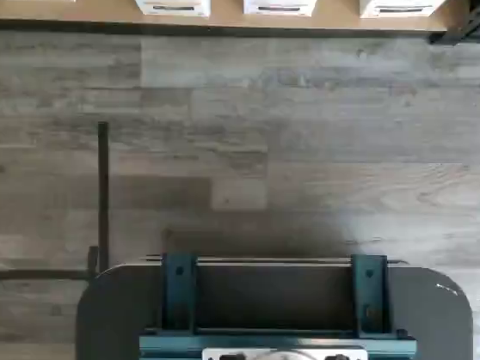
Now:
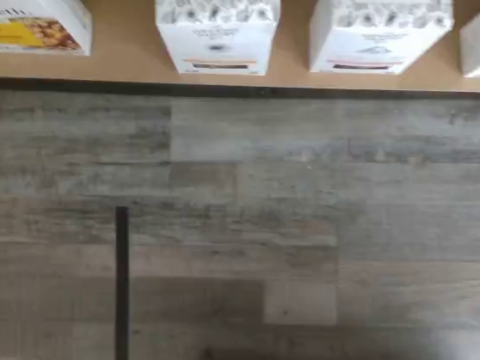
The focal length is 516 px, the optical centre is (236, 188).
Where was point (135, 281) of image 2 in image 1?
[113, 178]
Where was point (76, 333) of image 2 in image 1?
[69, 217]
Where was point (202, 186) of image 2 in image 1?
[165, 106]
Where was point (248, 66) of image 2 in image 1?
[194, 8]
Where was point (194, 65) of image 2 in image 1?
[154, 7]
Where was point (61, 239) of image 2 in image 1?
[57, 146]
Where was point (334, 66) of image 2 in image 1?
[258, 8]
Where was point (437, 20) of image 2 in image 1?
out of view
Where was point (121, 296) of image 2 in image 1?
[103, 190]
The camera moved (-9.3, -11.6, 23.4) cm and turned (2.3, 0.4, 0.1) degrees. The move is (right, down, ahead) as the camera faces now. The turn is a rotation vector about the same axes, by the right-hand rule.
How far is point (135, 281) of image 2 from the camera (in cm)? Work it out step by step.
In image 1: (113, 178)
Lens distortion: small
Corrected for the turn = (113, 178) rotated by (-2.3, -0.4, -0.1) degrees = (109, 199)
Shift in y = 199 - 281 = -82 px
Pixels from centre = 199 - 188 = 11 px
Depth = (focal length * move down - pixels from centre * move ahead) / shift = (516 * (-11.6) - 11 * 23.4) / (-82) = (-5985.6 - 257.4) / (-82) = -6243 / (-82) = 76.1 cm
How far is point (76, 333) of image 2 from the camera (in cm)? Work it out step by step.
In image 1: (69, 217)
Lens distortion: small
Corrected for the turn = (69, 217) rotated by (-2.3, -0.4, -0.1) degrees = (65, 238)
Shift in y = 238 - 333 = -95 px
Pixels from centre = 238 - 188 = 50 px
Depth = (focal length * move down - pixels from centre * move ahead) / shift = (516 * (-11.6) - 50 * 23.4) / (-95) = (-5985.6 - 1170) / (-95) = -7155.6 / (-95) = 75.3 cm
